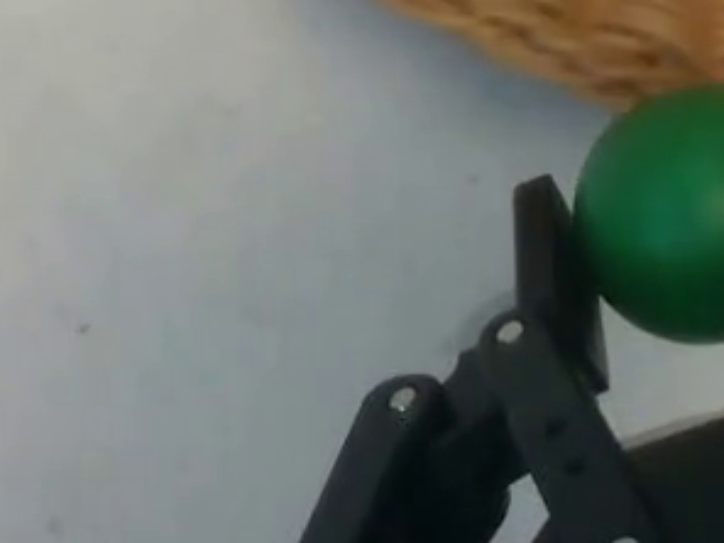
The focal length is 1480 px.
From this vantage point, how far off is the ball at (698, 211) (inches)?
7.7 in or so.
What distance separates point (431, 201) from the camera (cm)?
Roughly 38.8 cm from the viewpoint.
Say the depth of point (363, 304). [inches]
It's roughly 15.8 in from the lens.
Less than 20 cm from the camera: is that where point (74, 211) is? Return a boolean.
False
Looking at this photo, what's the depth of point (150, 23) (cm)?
It's about 37.0 cm away.
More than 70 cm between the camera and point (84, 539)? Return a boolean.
False
